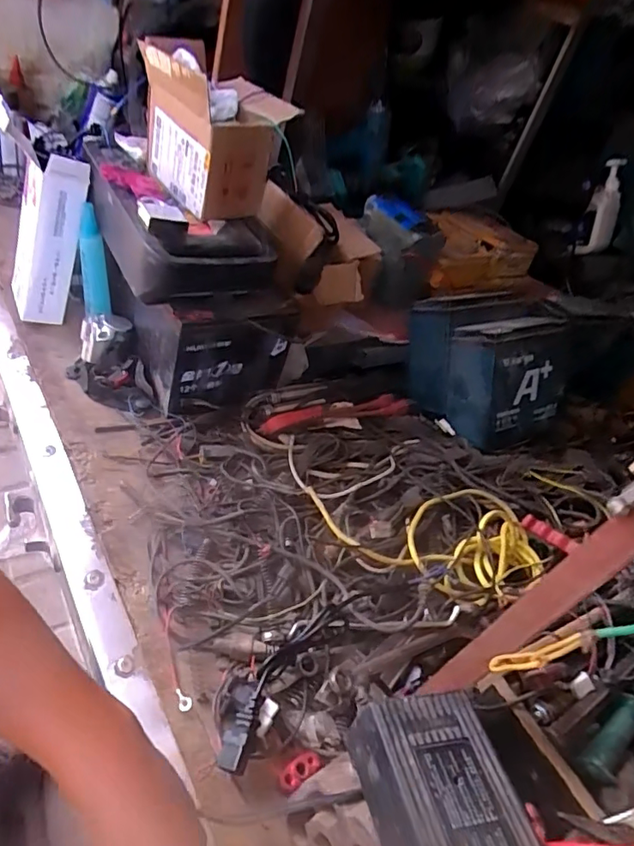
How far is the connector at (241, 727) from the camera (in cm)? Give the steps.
Edge pixels: (250, 680), (226, 773)
Actual span: about 8.6 cm
Span in pixels = sqrt((250 - 226)^2 + (773 - 680)^2) = 96 px
Focal length: about 530 px
Depth = focal length * actual span / span in pixels = 530 * 8.6 / 96 = 47.5 cm
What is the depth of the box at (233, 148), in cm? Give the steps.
Edge pixels: (200, 42), (200, 220)
Actual span: about 22.4 cm
Span in pixels = 220 - 42 = 178 px
Depth = focal length * actual span / span in pixels = 530 * 22.4 / 178 = 66.7 cm
